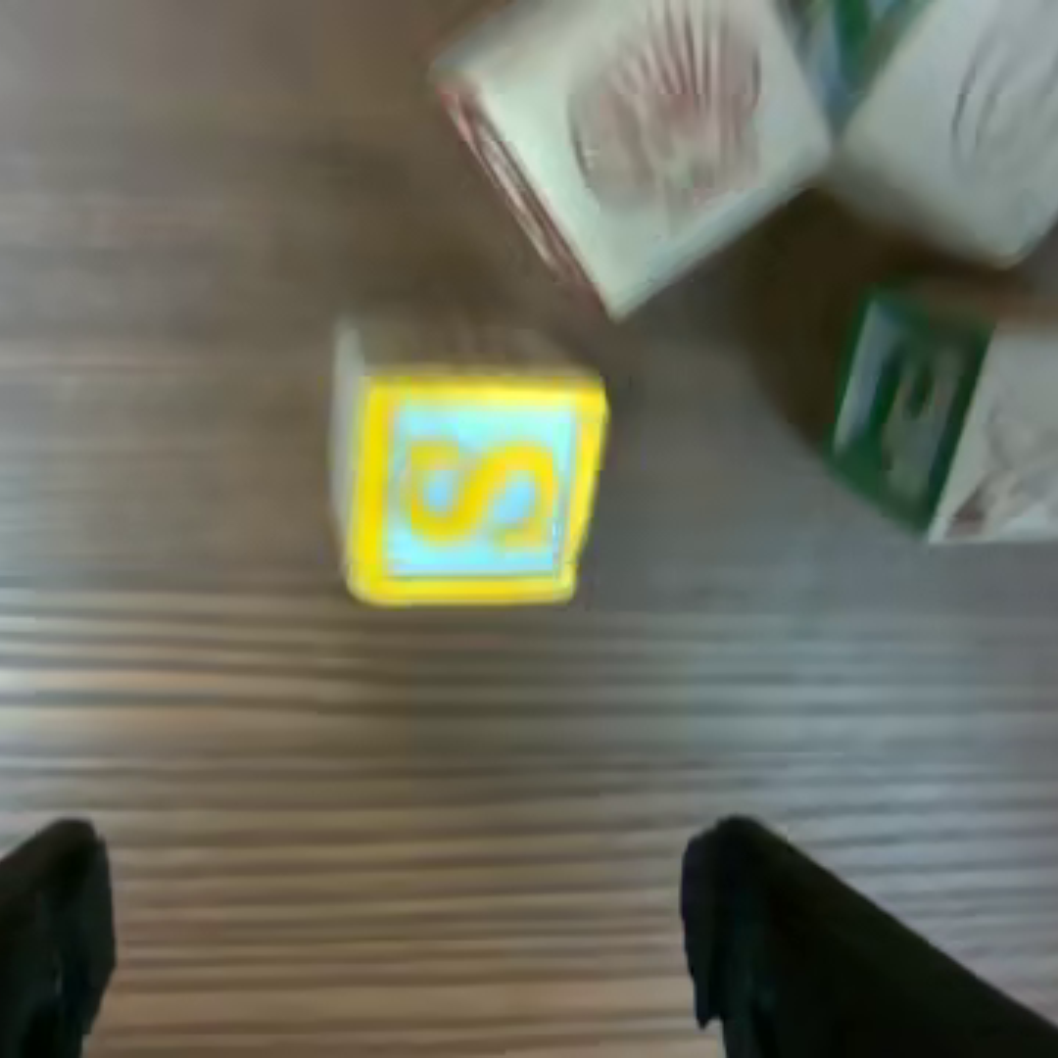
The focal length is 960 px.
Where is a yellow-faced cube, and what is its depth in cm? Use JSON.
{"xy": [465, 407], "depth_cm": 11.5}
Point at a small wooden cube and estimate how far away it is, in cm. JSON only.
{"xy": [1009, 398], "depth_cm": 12.2}
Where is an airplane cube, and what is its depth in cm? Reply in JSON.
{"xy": [988, 92], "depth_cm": 10.4}
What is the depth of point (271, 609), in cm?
15.9
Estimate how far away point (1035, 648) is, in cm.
18.4
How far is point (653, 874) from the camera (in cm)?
20.0
